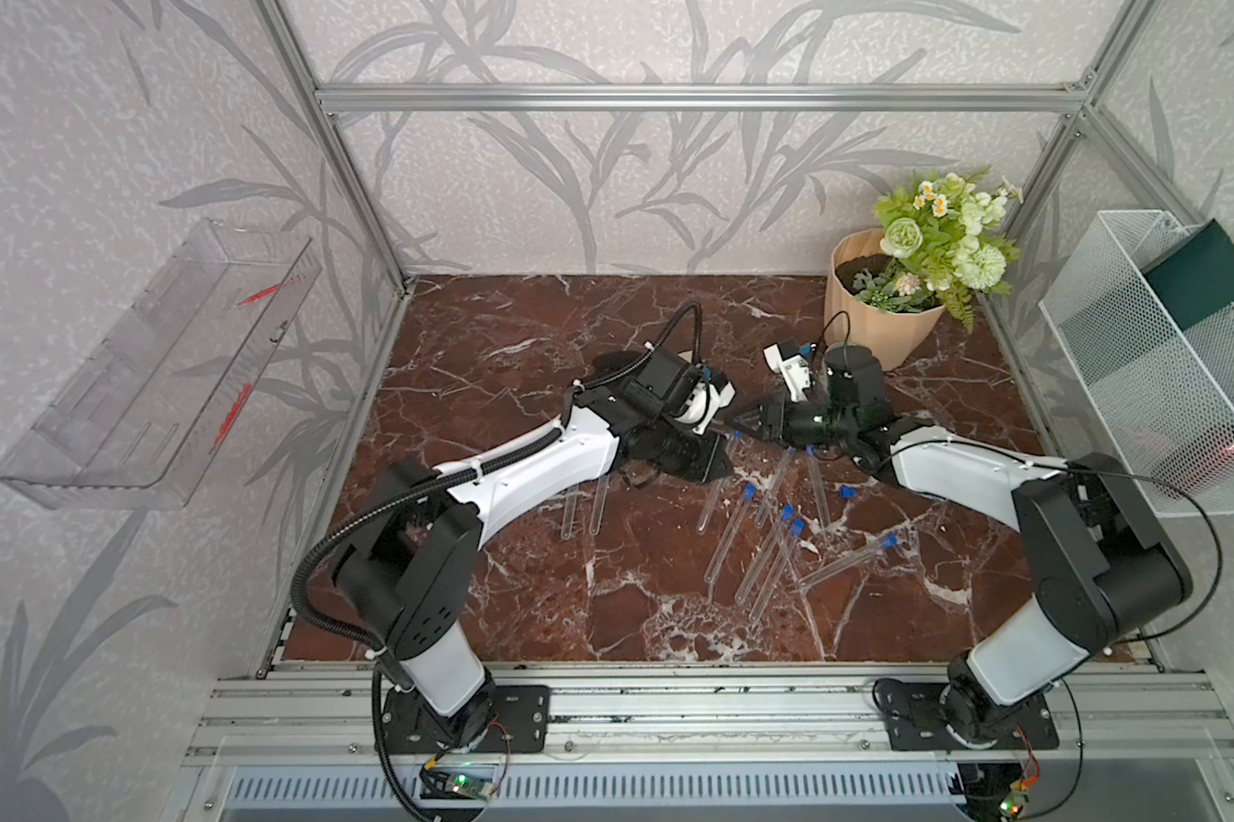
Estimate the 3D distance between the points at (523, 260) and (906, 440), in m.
0.838
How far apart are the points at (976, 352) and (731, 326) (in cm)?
44.2
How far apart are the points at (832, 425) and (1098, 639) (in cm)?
35.2
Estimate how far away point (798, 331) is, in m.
1.152
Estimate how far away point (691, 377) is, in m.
0.705
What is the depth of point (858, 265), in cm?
108.7
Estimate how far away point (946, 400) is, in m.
1.051
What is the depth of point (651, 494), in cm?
94.0
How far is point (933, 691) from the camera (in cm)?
76.5
